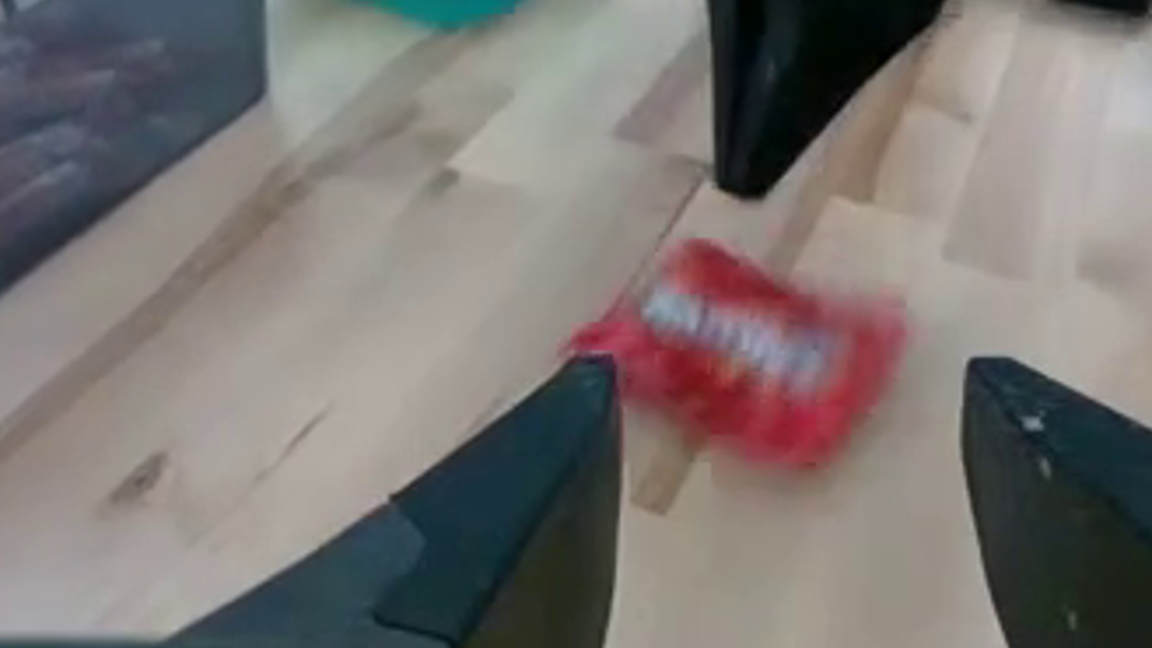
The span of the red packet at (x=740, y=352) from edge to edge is 50 millimeters.
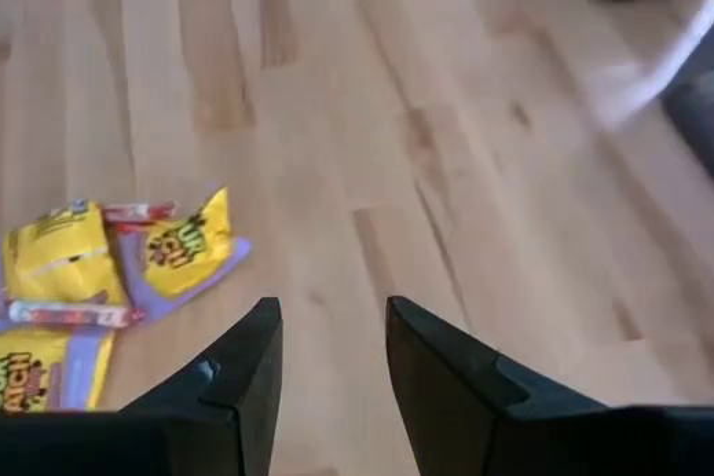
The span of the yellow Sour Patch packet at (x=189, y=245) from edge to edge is 36 millimeters.
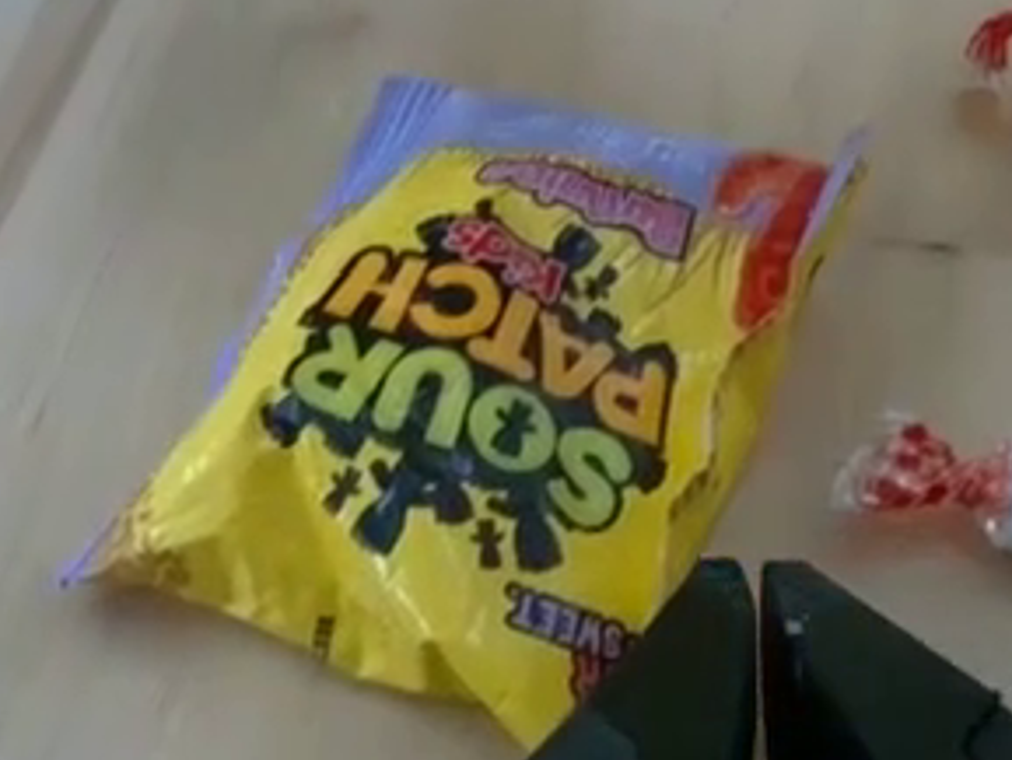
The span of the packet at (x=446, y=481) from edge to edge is 52 millimeters.
